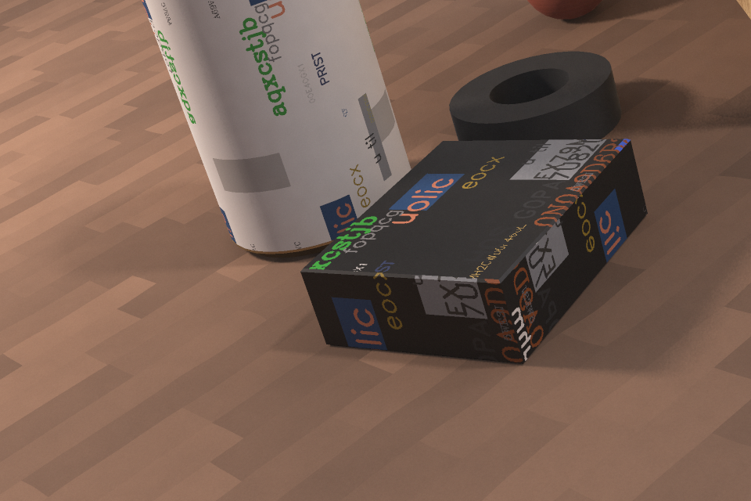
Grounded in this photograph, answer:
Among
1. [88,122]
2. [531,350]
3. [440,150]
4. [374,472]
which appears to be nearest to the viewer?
[374,472]

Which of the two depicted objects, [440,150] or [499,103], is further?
[499,103]

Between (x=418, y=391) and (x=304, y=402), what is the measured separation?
0.037m

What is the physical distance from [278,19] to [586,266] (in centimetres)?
13.5

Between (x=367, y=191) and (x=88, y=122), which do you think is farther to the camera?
(x=88, y=122)

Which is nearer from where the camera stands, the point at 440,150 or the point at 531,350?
the point at 531,350

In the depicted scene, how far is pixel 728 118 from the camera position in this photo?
52.9 centimetres

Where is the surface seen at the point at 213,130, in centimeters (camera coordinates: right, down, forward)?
(-5.7, -4.3, 51.3)

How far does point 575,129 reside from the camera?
1.768 feet

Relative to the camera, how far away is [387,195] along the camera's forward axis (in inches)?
19.08

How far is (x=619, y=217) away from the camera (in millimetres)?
465

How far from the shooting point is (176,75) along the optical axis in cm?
51.3

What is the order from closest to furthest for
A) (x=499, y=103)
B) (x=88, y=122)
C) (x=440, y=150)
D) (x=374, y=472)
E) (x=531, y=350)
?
1. (x=374, y=472)
2. (x=531, y=350)
3. (x=440, y=150)
4. (x=499, y=103)
5. (x=88, y=122)

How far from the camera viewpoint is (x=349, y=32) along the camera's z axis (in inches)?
20.03

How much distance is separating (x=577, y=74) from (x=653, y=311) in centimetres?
15.7

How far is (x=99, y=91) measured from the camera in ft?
2.614

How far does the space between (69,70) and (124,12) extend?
0.100 metres

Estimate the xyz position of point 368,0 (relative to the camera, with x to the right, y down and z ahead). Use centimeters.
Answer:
(-0.4, -13.8, 80.0)

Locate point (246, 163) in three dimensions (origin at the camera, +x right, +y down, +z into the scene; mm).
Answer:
(-46, -31, 514)

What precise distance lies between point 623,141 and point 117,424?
0.611ft

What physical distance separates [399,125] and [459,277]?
21.1 cm

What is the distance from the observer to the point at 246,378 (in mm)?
463

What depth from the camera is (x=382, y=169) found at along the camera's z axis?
52.7 centimetres
